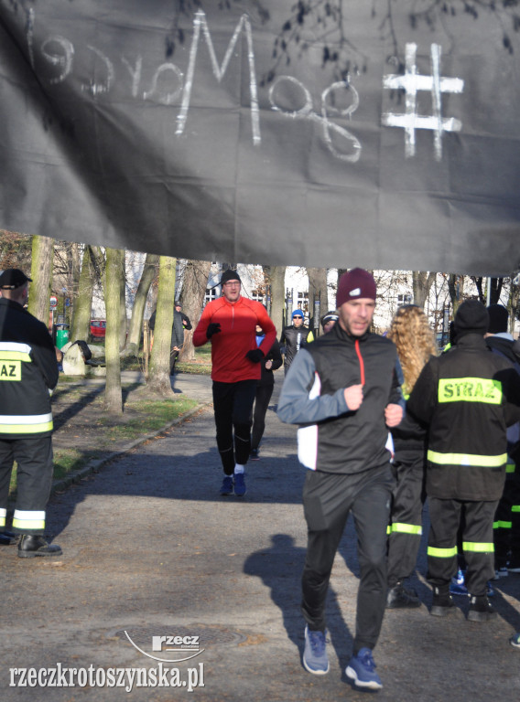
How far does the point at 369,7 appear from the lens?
4109 millimetres

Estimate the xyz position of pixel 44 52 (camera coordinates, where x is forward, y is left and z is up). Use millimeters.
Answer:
(4098, 888, 1231)

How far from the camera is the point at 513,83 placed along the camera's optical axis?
13.6 ft

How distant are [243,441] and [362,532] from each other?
17.8ft

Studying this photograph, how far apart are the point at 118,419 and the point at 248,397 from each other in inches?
311

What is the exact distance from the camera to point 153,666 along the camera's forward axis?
5.02 m

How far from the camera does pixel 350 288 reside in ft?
16.3

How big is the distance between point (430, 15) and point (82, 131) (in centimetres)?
152

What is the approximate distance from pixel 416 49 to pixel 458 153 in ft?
1.53

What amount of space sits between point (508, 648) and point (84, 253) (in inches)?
1202

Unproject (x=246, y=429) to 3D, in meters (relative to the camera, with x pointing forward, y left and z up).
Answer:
(10.32, 0.14, -0.81)

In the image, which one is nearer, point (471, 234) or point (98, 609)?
point (471, 234)

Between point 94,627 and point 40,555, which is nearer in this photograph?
point 94,627

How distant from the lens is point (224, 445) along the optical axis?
10336 millimetres

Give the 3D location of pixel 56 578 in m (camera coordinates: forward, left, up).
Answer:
(6.85, 1.40, -1.57)

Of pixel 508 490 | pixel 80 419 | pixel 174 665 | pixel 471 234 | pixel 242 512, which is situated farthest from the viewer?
pixel 80 419

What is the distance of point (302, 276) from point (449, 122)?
63.0m

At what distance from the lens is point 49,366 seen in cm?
752

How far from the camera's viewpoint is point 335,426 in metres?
4.95

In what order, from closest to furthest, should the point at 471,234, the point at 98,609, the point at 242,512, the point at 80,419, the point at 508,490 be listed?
the point at 471,234 → the point at 98,609 → the point at 508,490 → the point at 242,512 → the point at 80,419

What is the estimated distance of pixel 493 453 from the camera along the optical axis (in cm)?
601

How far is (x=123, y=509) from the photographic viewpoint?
9547 millimetres

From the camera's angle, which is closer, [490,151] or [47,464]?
[490,151]
